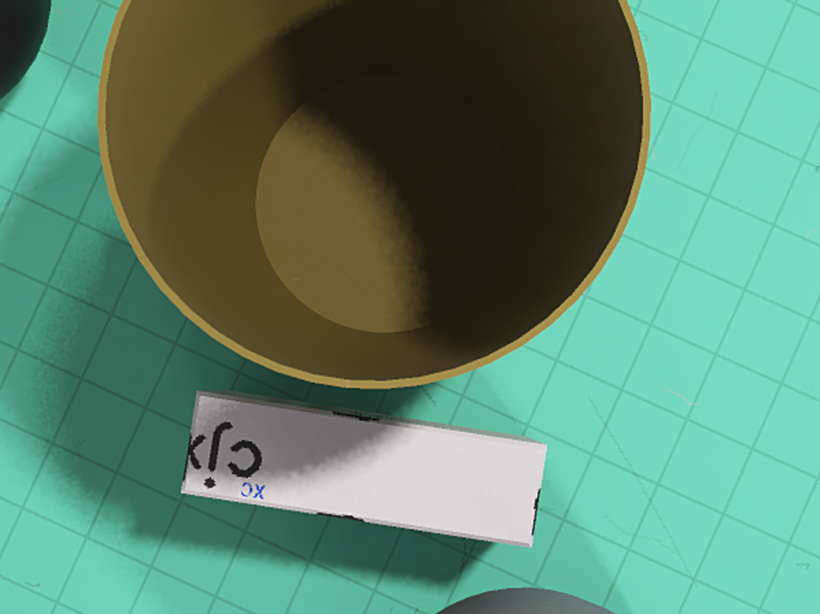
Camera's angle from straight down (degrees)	3
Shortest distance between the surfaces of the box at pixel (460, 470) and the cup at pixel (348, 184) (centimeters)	0.8
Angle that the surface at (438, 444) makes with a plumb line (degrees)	90
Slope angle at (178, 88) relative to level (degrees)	86
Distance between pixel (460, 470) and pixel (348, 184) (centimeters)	7.7
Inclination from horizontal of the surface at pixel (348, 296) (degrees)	0
